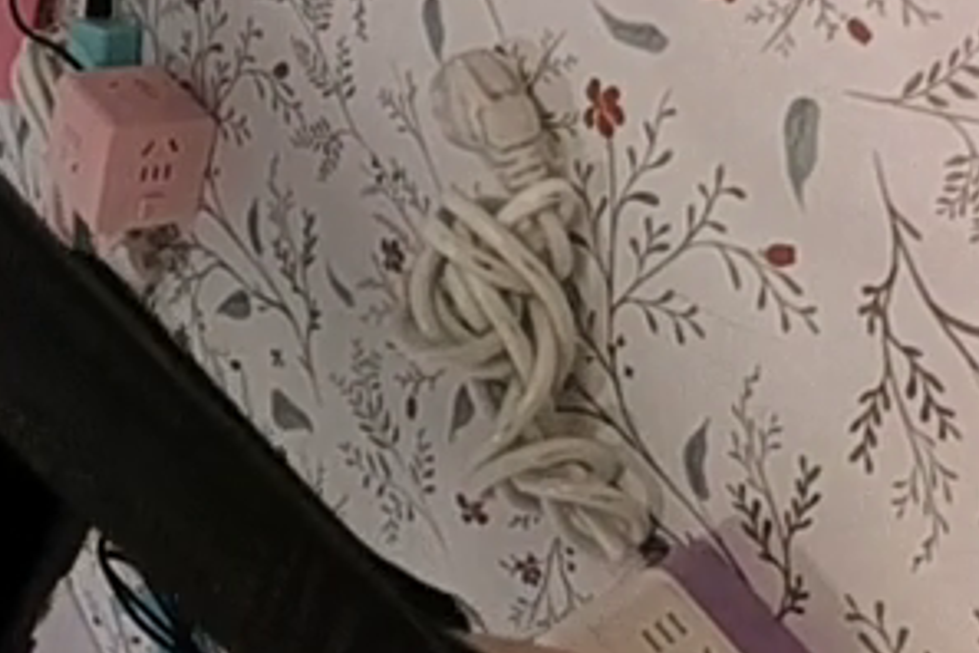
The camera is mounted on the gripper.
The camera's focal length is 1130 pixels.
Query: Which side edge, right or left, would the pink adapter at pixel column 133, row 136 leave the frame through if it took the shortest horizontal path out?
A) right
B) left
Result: B
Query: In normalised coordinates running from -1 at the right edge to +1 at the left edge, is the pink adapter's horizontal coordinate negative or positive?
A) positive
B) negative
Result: A
